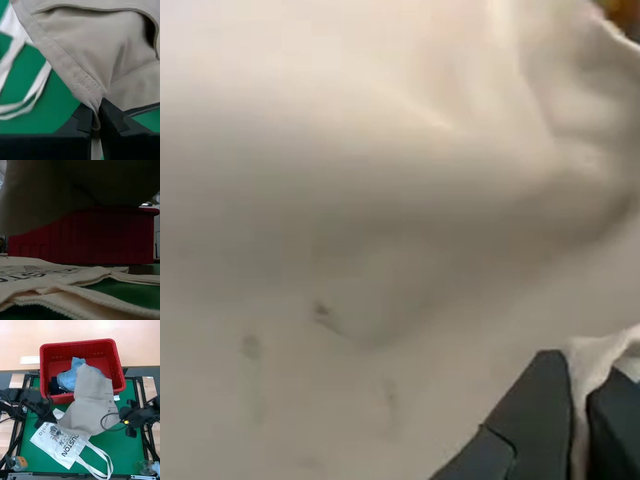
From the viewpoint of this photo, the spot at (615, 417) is seventy-three millimetres away.
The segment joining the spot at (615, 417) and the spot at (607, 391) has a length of nine millimetres.
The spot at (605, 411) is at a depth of seventy-six millimetres.
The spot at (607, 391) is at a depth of eighty-two millimetres.
